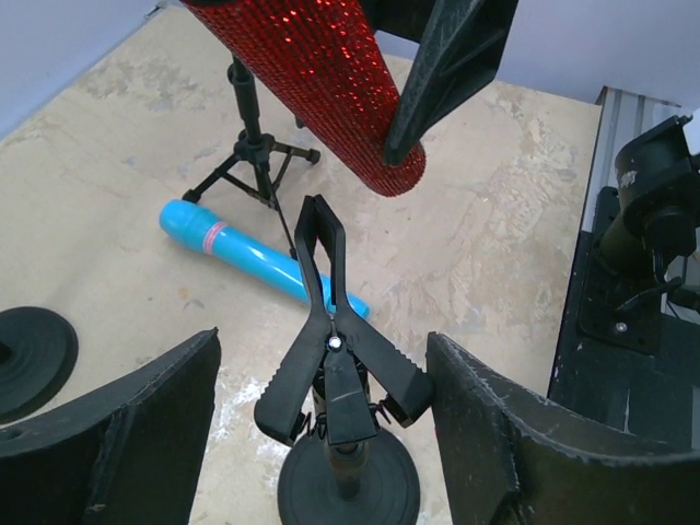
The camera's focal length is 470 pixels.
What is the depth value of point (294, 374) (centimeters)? 13.5 centimeters
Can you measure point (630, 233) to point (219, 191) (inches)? 16.8 inches
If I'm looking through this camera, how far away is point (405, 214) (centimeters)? 52.6 centimeters
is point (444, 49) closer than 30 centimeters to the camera Yes
